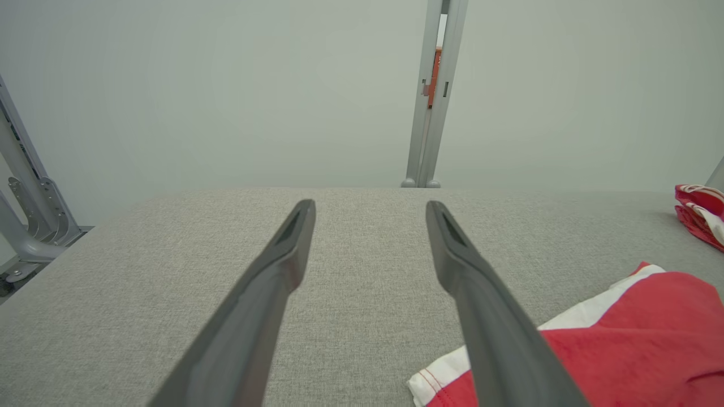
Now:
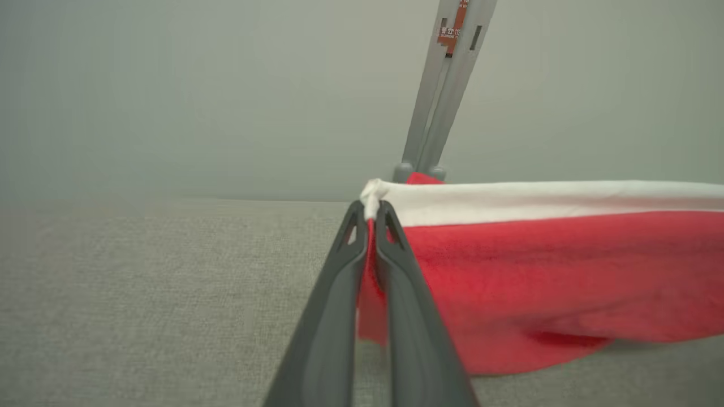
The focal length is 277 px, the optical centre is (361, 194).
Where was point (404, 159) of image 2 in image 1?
[407, 177]
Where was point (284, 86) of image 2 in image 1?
[322, 131]
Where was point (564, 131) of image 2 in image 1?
[524, 150]
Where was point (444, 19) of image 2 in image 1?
[424, 80]
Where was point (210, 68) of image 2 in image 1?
[276, 122]
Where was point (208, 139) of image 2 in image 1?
[269, 170]
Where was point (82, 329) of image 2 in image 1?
[248, 222]
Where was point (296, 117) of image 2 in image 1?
[330, 151]
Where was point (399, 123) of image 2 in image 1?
[401, 151]
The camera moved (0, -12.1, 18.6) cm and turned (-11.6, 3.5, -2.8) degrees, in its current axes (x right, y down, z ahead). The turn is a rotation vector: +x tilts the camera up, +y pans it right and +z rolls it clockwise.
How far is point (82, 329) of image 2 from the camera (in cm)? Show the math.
Match in image 1: (248, 222)
Lens distortion: too large to triangulate
Depth by eye ≈ 15.3 cm
